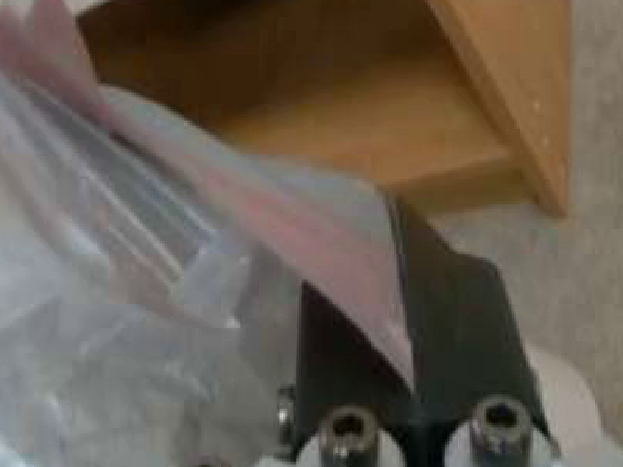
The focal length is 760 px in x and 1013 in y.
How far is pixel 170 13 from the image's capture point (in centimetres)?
80.2

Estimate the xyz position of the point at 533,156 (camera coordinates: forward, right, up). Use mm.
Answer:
(527, 156, 41)

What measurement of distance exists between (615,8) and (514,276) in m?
0.189

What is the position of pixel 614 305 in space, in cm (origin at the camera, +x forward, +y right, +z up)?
(52.6, 21.2, -3.7)

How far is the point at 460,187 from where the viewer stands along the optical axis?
606 mm

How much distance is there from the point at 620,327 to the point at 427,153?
6.58 inches

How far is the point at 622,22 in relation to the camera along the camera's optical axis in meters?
0.596

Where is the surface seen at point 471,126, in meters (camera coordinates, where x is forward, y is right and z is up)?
(0.563, 0.120, 0.061)

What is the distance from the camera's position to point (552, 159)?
553 millimetres

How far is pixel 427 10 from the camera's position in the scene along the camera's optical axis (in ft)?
2.051

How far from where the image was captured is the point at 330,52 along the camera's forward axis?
2.222ft

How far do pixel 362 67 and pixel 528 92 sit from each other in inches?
6.48

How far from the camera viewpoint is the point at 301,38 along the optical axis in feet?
2.322

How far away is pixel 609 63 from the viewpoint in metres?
0.590

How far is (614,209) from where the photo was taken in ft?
1.800
